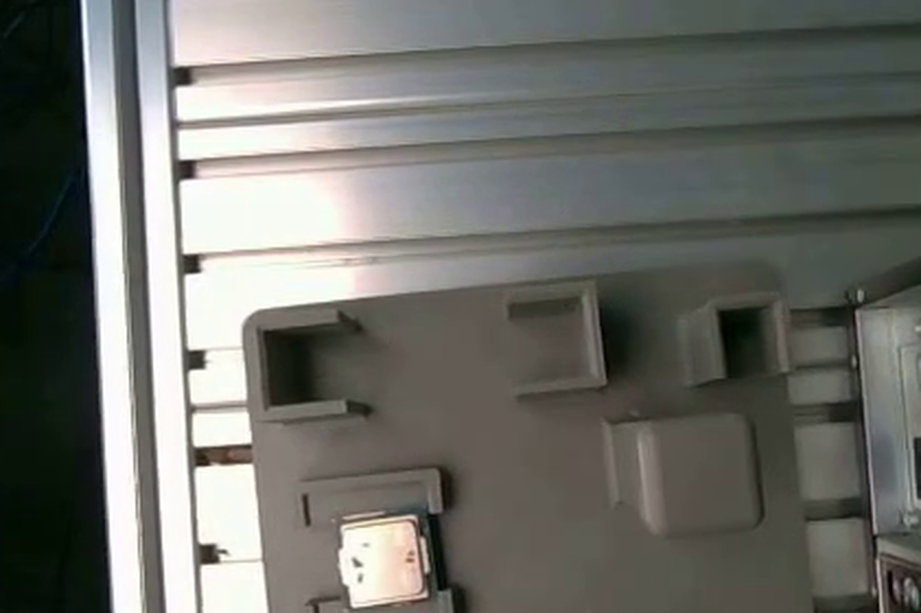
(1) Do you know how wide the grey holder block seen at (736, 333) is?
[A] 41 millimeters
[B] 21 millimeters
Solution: [A]
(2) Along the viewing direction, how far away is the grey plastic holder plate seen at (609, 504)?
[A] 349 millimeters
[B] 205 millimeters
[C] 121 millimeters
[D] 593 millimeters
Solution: [A]
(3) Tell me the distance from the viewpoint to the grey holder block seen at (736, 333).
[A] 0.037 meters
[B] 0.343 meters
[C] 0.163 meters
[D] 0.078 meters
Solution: [B]
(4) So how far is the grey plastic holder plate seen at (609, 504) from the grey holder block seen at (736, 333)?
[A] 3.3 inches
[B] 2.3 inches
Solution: [A]
